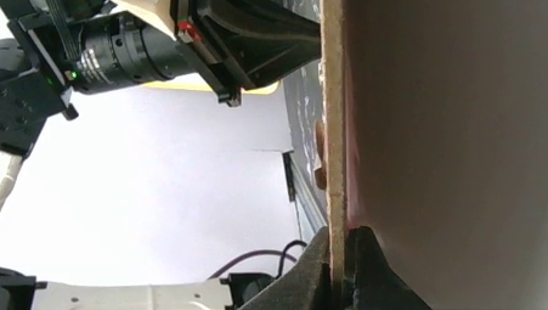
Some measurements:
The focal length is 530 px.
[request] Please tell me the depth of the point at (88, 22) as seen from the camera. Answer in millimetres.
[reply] It's about 417 mm away.
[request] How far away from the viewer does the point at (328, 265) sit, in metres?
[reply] Around 0.107 m.
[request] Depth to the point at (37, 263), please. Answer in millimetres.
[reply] That's 915 mm.
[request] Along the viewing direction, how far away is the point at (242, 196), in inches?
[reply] The depth is 36.6 in.
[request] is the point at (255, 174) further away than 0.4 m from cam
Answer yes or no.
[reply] yes
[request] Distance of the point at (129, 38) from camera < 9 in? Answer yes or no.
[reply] no
